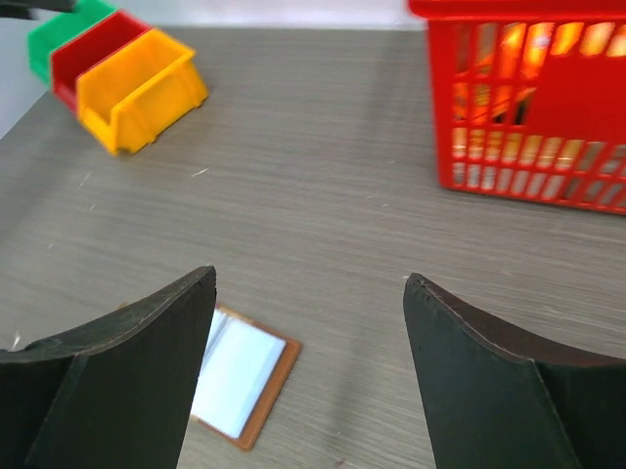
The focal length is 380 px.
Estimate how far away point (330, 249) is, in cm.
41.4
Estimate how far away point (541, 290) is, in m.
0.347
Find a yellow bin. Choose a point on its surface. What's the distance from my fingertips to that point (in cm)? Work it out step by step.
Where the fingertips would meet: pixel (307, 280), depth ≈ 14.9 cm
Yellow bin: pixel (147, 85), depth ≈ 51.0 cm
Forward = object depth - fingertip depth = 51.0 - 14.9 = 36.1 cm
Right of the fingertips ≈ -22.2 cm
Down from the fingertips ≈ -21.8 cm
Distance = √(forward² + right² + down²) = √(36.1² + (-22.2)² + (-21.8)²) = 47.7 cm
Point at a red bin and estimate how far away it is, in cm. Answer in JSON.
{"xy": [529, 72], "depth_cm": 26.1}
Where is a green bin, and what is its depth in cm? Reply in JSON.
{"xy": [57, 31], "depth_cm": 67.0}
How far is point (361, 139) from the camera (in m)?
0.486
